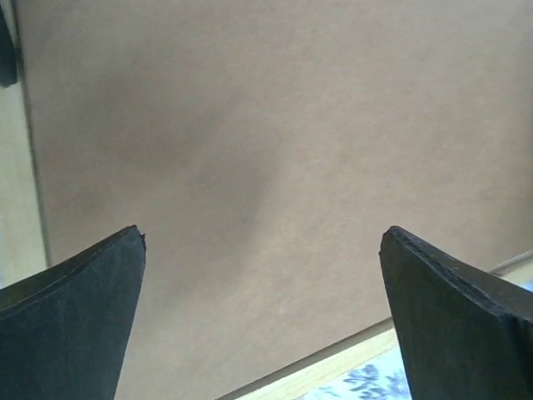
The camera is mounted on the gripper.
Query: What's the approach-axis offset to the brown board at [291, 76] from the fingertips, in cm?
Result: 9.7
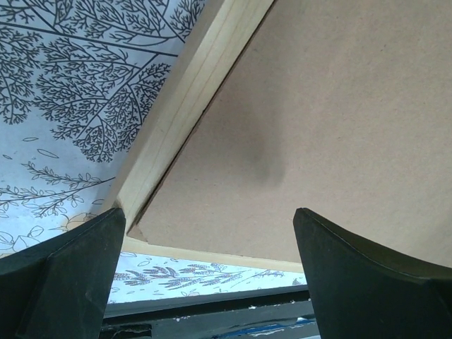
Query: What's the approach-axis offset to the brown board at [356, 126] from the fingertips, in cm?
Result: 3.7
